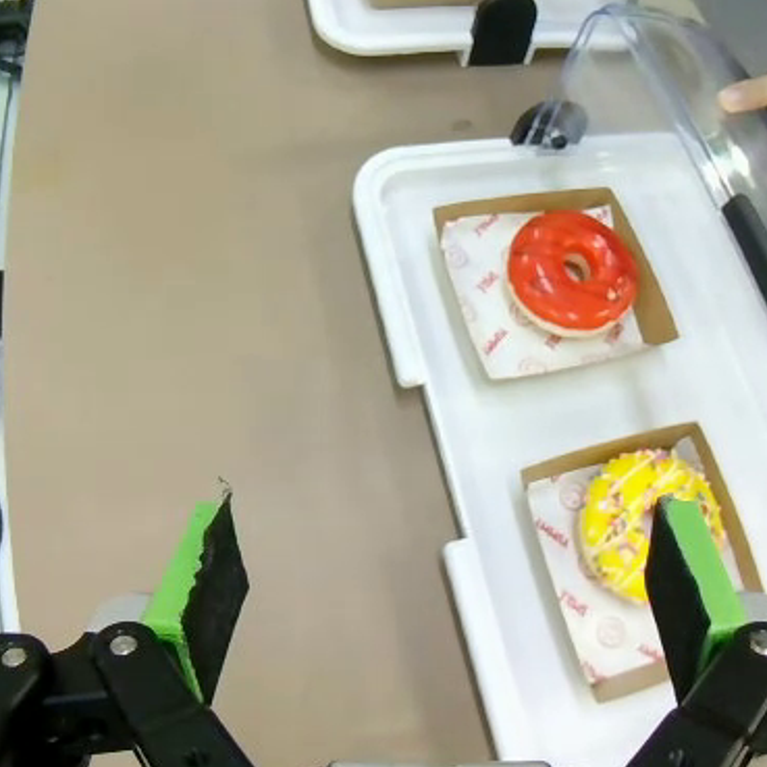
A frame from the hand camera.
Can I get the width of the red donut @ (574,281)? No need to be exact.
9 cm or so.
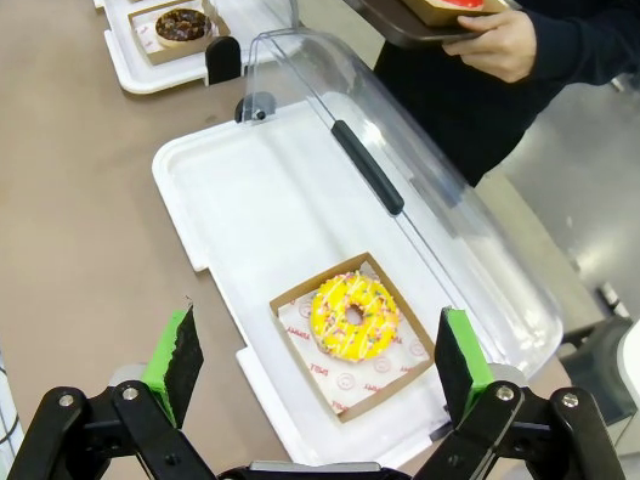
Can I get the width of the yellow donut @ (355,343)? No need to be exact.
9 cm or so.
